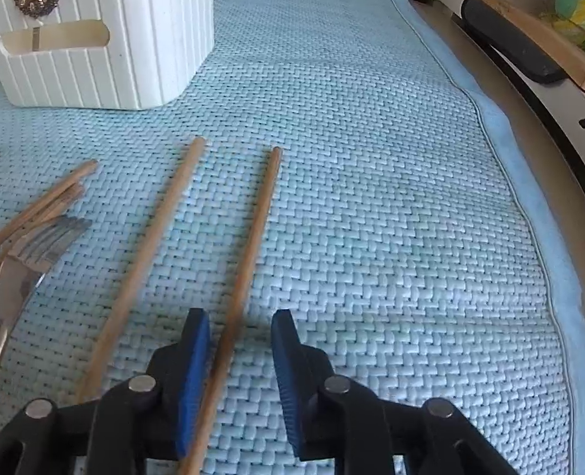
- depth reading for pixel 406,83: 24.2 centimeters
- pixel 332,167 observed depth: 18.4 centimeters
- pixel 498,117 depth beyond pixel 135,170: 9.2 centimeters
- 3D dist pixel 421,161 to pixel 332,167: 6.2 centimeters
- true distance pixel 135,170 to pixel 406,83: 20.9 centimeters
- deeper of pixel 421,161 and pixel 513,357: Pixel 421,161
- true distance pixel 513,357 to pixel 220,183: 16.8 centimeters
